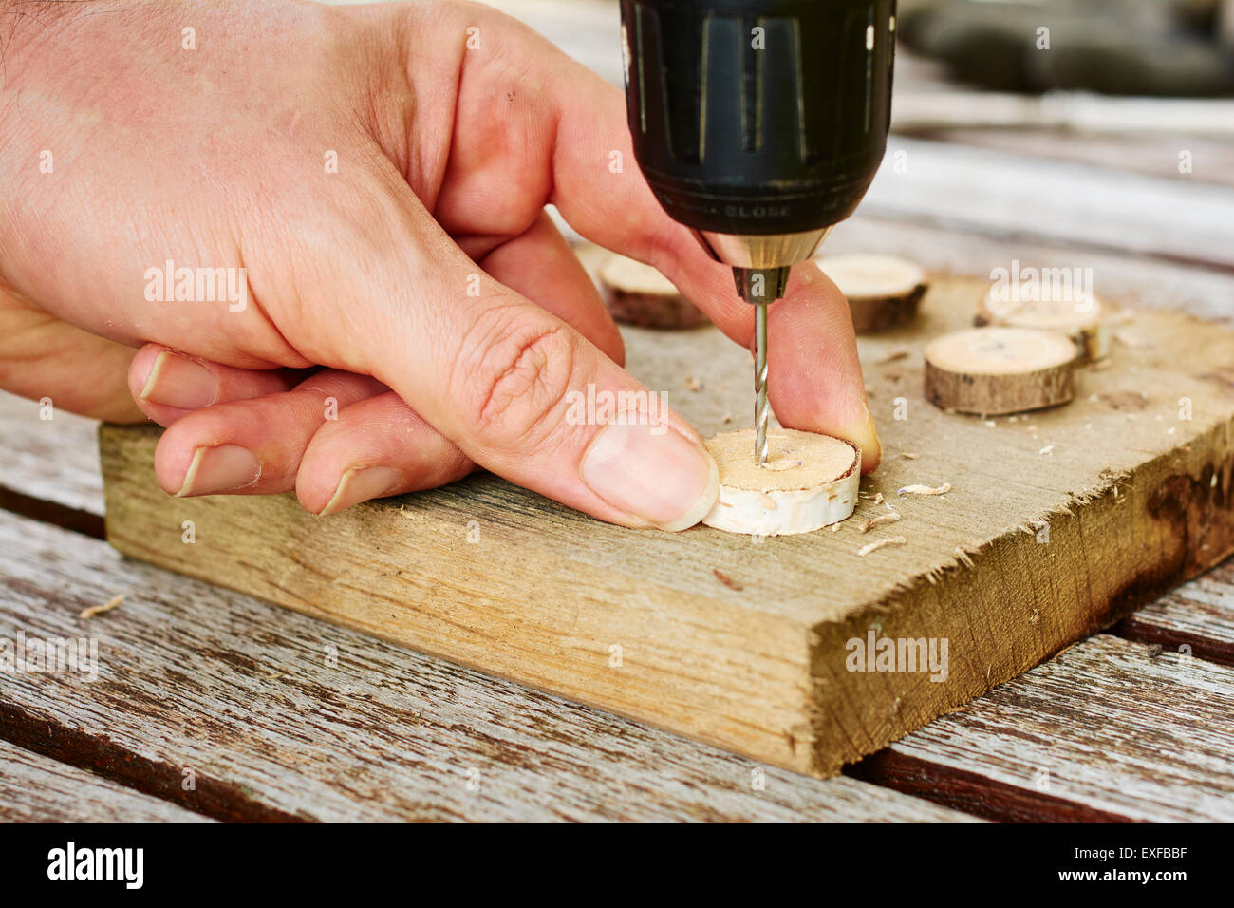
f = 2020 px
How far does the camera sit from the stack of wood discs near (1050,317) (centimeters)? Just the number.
38.2
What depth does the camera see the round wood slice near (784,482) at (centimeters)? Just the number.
30.5
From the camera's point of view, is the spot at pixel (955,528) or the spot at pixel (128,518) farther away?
spot at pixel (128,518)
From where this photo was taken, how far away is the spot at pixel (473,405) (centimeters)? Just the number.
29.8
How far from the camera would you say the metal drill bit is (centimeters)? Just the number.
31.1
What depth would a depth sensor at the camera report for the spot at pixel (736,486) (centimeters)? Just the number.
30.2
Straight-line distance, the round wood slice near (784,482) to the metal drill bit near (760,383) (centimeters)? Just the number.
1.7
